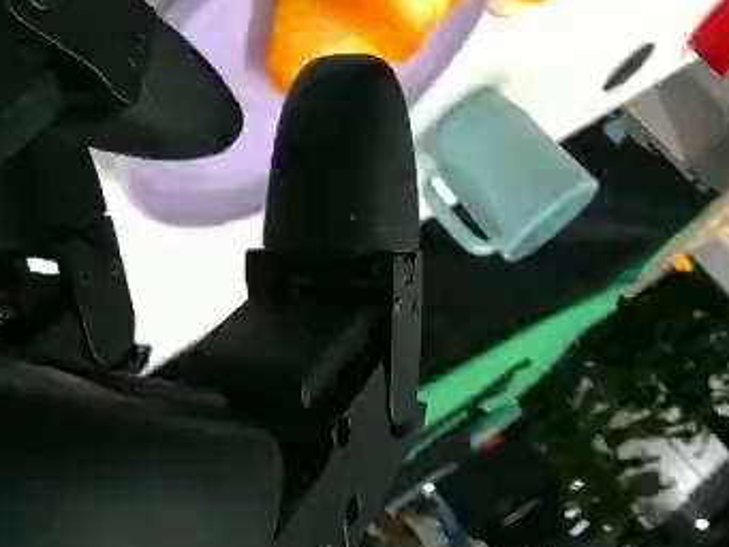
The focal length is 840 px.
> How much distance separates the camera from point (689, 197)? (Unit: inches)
Around 47.2 inches.
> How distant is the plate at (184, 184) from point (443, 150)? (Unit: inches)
Around 9.2 inches.
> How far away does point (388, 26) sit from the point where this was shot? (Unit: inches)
Around 12.3 inches.
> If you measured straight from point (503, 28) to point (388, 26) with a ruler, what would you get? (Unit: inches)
Around 8.1 inches.
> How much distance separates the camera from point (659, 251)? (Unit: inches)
Around 46.1 inches.
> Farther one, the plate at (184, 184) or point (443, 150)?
Point (443, 150).
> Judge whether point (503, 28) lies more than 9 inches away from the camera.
Yes.
